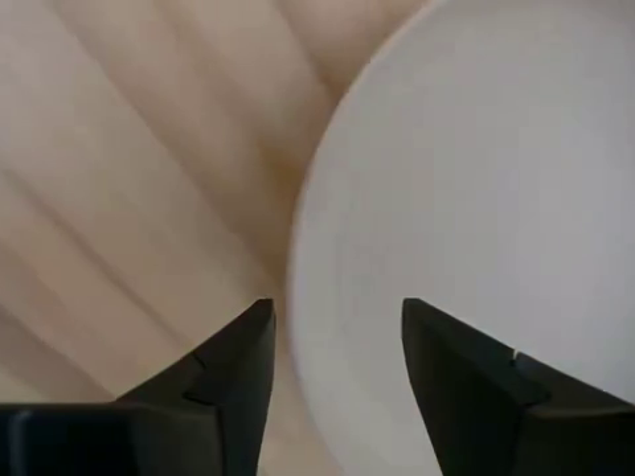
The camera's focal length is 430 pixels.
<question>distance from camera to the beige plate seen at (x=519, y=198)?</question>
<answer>7.3 inches.</answer>
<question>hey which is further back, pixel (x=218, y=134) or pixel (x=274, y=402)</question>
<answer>Pixel (x=274, y=402).</answer>
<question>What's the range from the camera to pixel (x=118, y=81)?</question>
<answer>5.2 inches.</answer>
